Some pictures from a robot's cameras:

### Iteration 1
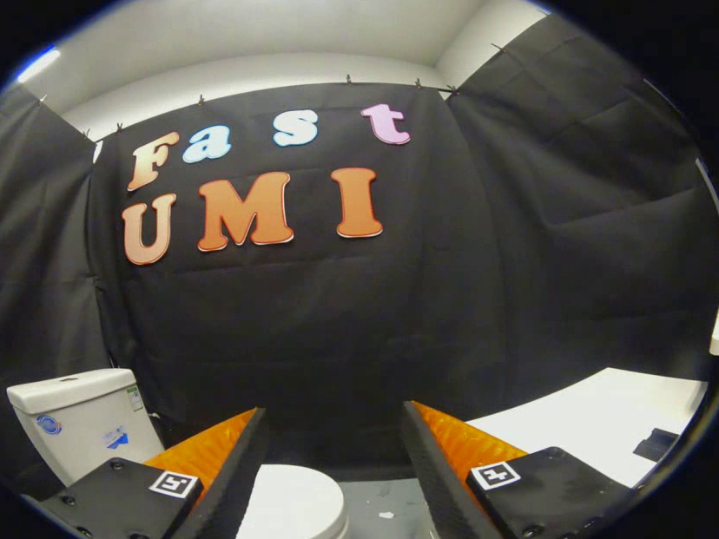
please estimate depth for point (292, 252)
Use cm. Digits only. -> 110.0
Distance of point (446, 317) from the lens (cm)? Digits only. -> 109.3
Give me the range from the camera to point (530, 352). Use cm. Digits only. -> 100.8
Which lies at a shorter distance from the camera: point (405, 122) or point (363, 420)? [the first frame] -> point (363, 420)

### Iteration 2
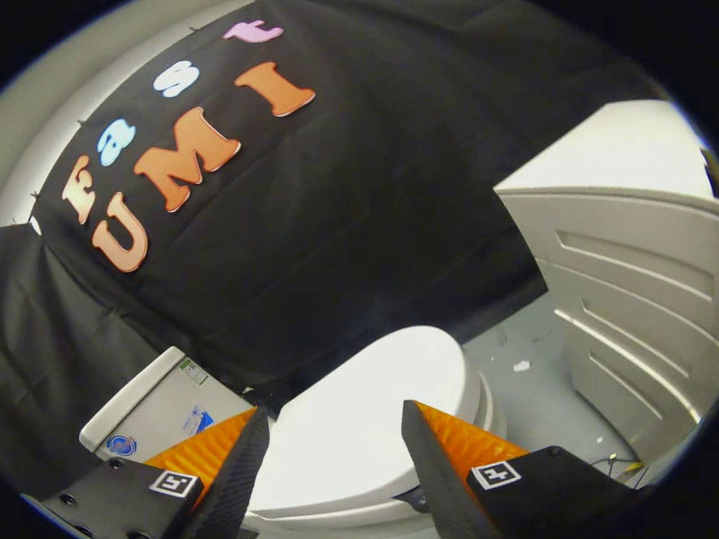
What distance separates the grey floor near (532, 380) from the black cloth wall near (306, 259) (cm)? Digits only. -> 91.4
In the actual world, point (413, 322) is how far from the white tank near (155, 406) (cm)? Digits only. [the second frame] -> 97.6

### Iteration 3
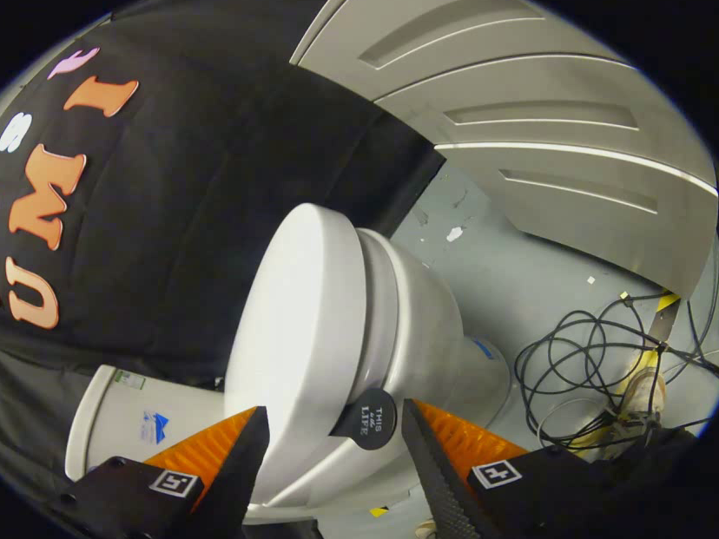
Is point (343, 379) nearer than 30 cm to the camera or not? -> Yes.
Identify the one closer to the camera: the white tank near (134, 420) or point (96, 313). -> white tank near (134, 420)
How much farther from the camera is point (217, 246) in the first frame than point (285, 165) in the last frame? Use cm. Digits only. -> 18.8

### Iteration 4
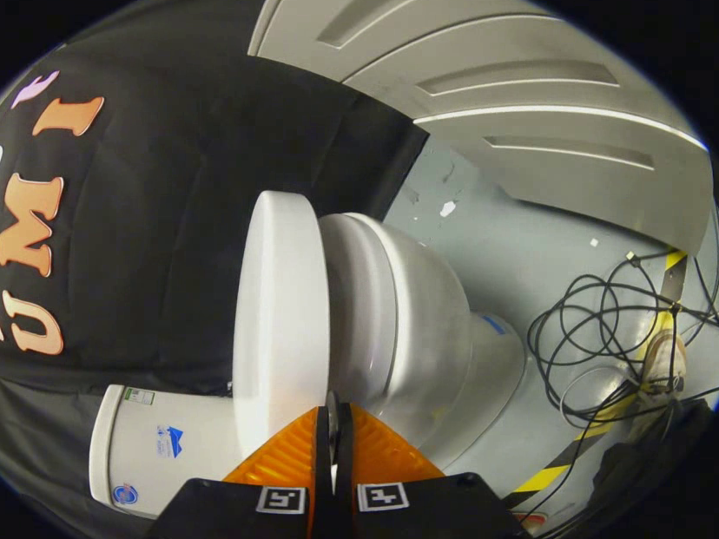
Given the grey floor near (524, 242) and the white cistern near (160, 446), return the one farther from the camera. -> grey floor
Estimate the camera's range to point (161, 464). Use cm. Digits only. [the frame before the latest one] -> 6.2
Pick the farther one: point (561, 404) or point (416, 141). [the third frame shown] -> point (416, 141)
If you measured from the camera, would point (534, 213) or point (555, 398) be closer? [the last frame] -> point (555, 398)
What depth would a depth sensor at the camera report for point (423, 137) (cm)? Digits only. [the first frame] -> 122.5
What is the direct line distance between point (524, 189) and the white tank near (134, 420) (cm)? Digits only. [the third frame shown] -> 81.5
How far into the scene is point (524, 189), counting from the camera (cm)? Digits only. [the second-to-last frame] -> 37.3
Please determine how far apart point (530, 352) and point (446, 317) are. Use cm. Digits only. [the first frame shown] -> 42.8
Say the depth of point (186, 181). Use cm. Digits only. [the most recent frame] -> 76.0
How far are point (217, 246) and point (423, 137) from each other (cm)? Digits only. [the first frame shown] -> 110.7
